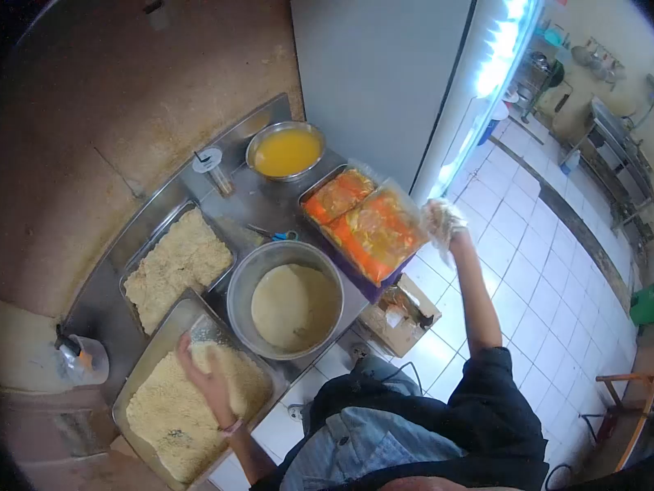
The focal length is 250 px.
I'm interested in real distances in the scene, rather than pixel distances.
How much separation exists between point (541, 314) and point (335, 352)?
1.462 meters

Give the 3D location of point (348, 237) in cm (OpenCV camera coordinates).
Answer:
(4.8, -1.9, 56.5)

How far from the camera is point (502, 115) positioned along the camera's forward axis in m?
1.464

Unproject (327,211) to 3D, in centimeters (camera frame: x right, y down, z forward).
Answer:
(0.1, -8.7, 63.6)

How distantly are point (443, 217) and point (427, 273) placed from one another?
1.022 m

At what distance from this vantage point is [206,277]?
56.3cm

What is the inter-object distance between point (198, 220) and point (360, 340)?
3.293 ft

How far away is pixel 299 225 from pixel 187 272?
336 millimetres

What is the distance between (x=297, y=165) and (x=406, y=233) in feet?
1.507

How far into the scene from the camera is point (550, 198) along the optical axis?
1.597 meters

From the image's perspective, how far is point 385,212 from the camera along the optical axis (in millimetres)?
574

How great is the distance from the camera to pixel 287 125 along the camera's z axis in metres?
0.670

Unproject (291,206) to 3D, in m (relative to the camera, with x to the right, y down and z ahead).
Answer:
(-0.108, -0.119, 0.754)

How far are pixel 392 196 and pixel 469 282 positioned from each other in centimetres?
28.6

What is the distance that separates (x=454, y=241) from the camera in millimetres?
423

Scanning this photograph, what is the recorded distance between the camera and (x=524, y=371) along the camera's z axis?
1119 millimetres

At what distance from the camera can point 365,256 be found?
55.3 cm

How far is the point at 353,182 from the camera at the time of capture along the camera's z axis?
655mm
